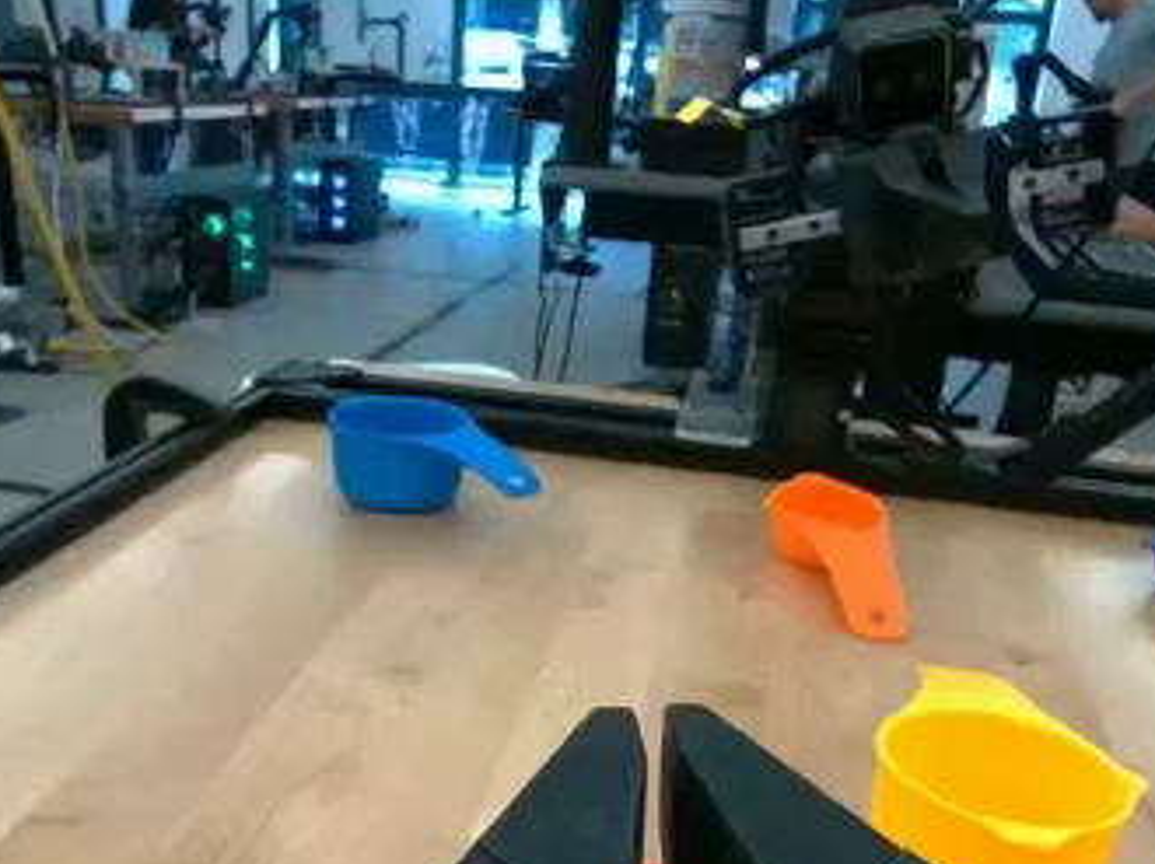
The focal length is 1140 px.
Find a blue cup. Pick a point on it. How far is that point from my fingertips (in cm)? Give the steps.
Where the fingertips would meet: pixel (649, 772), depth ≈ 11.0 cm
Blue cup: pixel (407, 438), depth ≈ 61.7 cm
Forward = object depth − fingertip depth = 61.7 − 11.0 = 50.7 cm
Right of the fingertips ≈ -8.4 cm
Down from the fingertips ≈ -9.3 cm
Distance = √(forward² + right² + down²) = √(50.7² + (-8.4)² + (-9.3)²) = 52.2 cm
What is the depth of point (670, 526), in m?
0.65
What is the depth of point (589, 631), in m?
0.52
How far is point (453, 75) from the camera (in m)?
5.14
